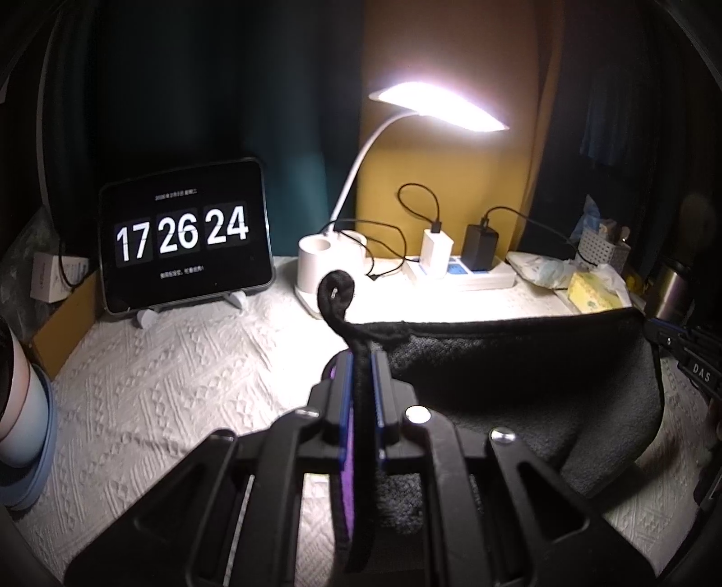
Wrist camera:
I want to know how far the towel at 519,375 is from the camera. approximately 5.6 inches
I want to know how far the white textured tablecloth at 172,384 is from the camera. approximately 8.5 inches
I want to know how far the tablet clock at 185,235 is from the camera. approximately 11.8 inches
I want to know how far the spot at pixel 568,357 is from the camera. approximately 5.8 inches
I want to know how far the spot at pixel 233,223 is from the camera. approximately 12.9 inches
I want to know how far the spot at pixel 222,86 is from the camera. approximately 10.5 inches
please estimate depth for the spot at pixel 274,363 approximately 10.2 inches
